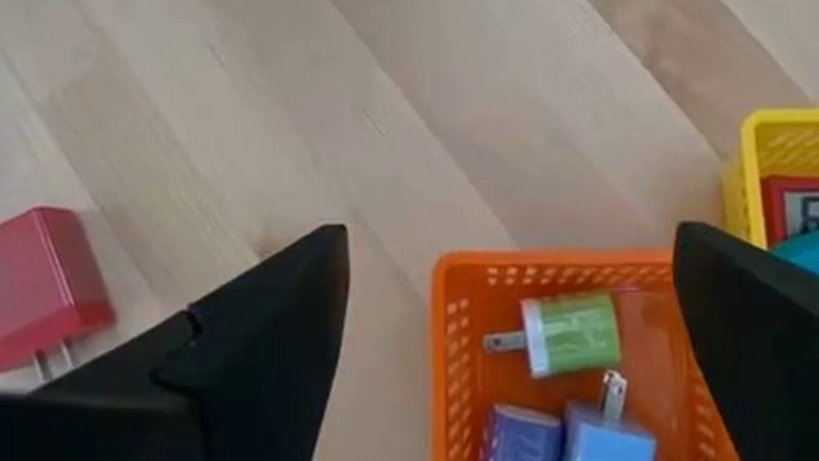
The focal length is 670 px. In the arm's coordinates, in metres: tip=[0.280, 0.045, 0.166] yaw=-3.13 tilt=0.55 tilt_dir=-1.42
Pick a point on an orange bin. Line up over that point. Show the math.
Orange bin: at (566, 371)
Where the gripper would land: (517, 262)
Gap right in the image ≈ 0.019 m
Gap up in the image ≈ -0.040 m
Image right, in the arm's axes = (cos(yaw), sin(yaw)) = (cos(-3.13), sin(-3.13)) = (-1.000, -0.012)
Image up, in the arm's axes = (-sin(yaw), cos(yaw)) = (0.012, -1.000)
Move = gap right × image right + gap up × image up = 0.019 × (-1.000, -0.012) + (-0.040) × (0.012, -1.000) = (-0.019, 0.040) m
New position = tip + move = (0.280, 0.045) + (-0.019, 0.040) = (0.261, 0.085) m
Distance to move = √((-0.019)² + 0.040²) = 0.044 m
Lined up before moving (within 0.02 m)? 0.044 ≥ 0.02, so no
